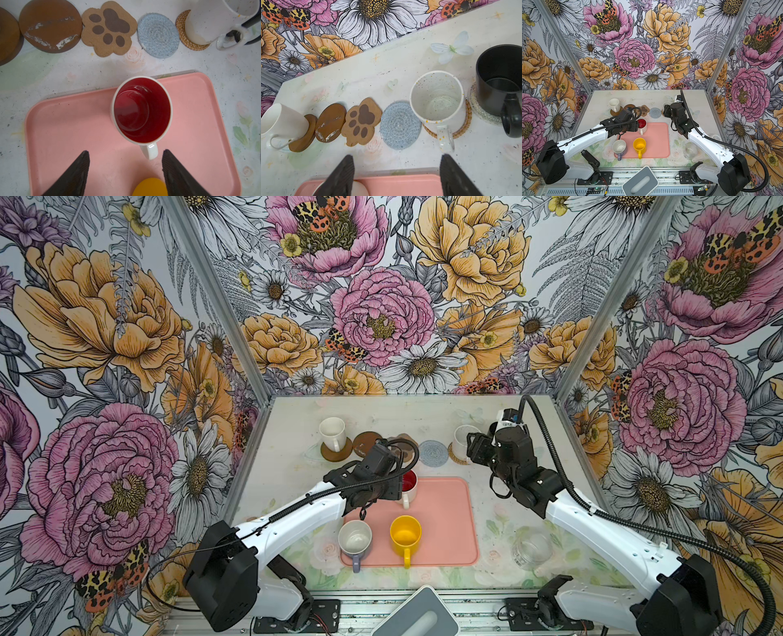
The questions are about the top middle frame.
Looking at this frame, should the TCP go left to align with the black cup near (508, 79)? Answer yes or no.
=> no
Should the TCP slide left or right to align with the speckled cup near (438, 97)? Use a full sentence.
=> Compared with the jaws, the speckled cup near (438, 97) is off to the right.
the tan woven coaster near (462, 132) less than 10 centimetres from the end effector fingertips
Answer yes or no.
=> no
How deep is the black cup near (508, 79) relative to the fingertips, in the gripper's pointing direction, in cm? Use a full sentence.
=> Ignoring sideways offset, the black cup near (508, 79) is ahead of the fingertips along the gripper's axis by 19.3 centimetres.
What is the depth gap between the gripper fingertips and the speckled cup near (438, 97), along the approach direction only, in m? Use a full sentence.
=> Measured along the approach axis, the fingertips are short of the speckled cup near (438, 97) by 0.217 metres.
